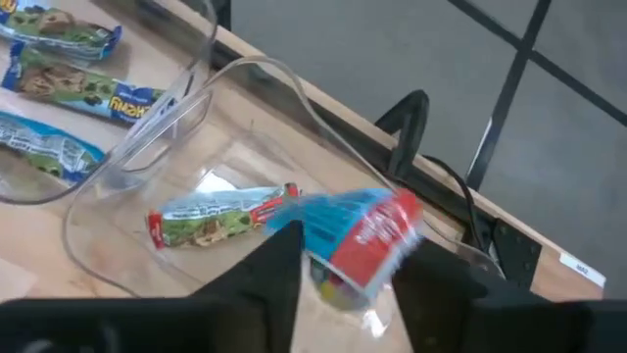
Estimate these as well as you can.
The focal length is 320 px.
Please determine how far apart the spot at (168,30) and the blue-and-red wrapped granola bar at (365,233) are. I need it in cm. 31.1
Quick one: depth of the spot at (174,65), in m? 0.307
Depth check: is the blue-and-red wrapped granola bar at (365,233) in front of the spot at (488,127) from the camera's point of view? Yep
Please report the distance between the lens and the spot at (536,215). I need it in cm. 142.5
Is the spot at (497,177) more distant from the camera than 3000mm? Nope
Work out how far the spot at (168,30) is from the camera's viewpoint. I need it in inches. 12.1
